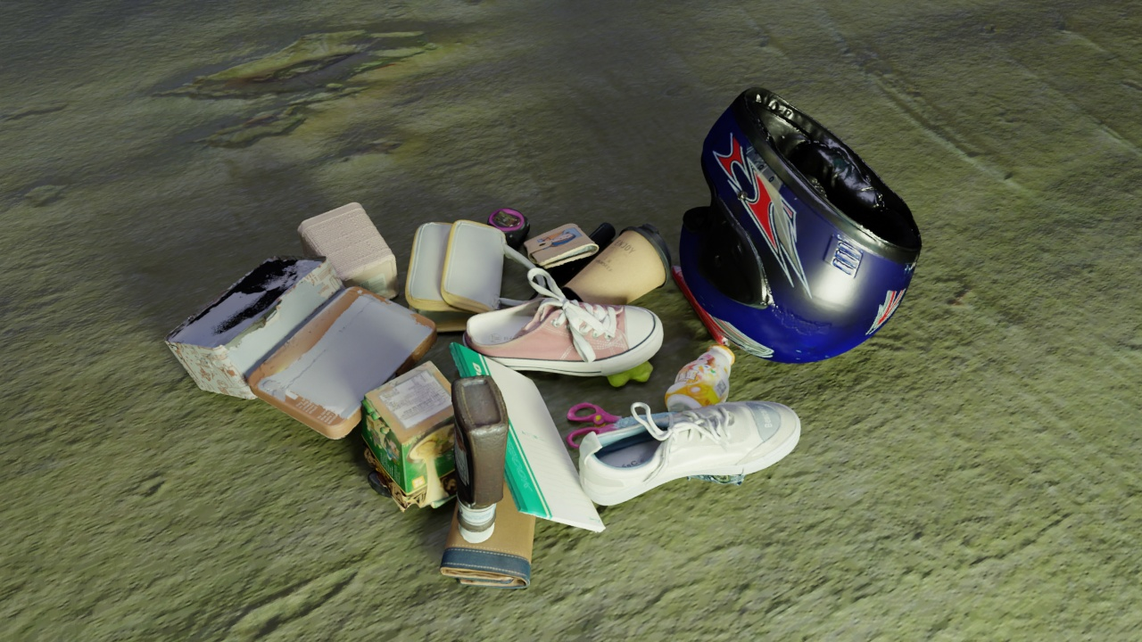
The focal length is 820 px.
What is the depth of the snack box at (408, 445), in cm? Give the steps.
Edges: (422, 363), (434, 508)
Actual size across the view: about 15.0 cm
Size in the image = sqrt((434 - 422)^2 + (508 - 363)^2) = 145 px
Distance = focal length * actual size / size in the image = 820 * 15.0 / 145 = 84.8 cm
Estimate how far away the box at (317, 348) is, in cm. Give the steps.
Edges: (183, 322), (359, 422)
Actual size across the view: about 22.9 cm
Size in the image = sqrt((359 - 183)^2 + (422 - 322)^2) = 202 px
Distance = focal length * actual size / size in the image = 820 * 22.9 / 202 = 93.0 cm
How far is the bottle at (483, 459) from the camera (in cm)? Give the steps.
Edges: (477, 376), (484, 541)
Actual size across the view: about 15.3 cm
Size in the image = sqrt((484 - 477)^2 + (541 - 376)^2) = 165 px
Distance = focal length * actual size / size in the image = 820 * 15.3 / 165 = 76.0 cm
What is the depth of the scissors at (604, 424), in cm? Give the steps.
Edges: (566, 444), (632, 416)
Actual size across the view: about 8.0 cm
Size in the image = sqrt((632 - 566)^2 + (444 - 416)^2) = 72 px
Distance = focal length * actual size / size in the image = 820 * 8.0 / 72 = 91.1 cm
